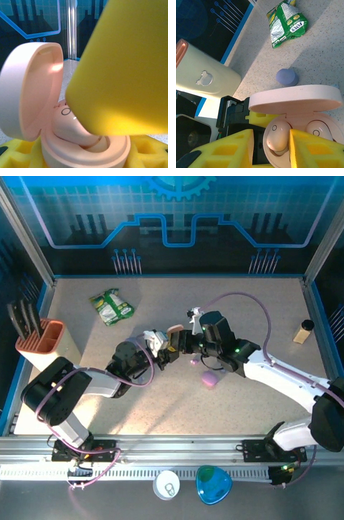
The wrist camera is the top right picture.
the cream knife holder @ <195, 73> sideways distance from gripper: 20.9 cm to the left
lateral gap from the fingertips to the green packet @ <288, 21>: 5.3 cm to the right
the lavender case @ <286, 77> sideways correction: 4.1 cm to the right
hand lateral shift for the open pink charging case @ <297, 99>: 1.3 cm to the right
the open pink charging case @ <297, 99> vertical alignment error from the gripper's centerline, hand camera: 3.4 cm up
